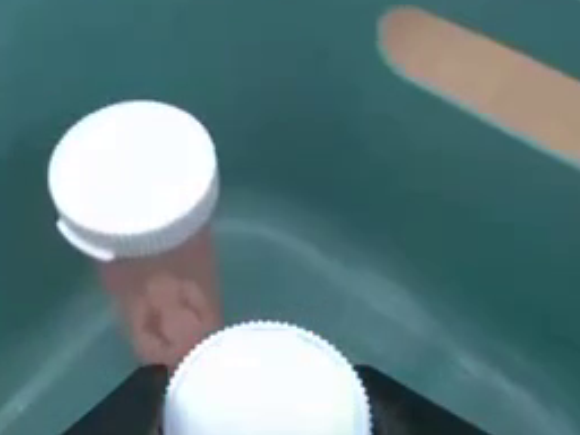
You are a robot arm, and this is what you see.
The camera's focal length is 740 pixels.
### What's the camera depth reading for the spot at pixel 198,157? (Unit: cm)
~11.3 centimeters

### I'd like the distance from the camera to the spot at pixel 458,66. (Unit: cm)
~20.9 centimeters

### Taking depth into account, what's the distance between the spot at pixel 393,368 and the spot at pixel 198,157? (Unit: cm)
~7.2 centimeters

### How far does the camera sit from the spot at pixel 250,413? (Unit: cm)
~8.8 centimeters

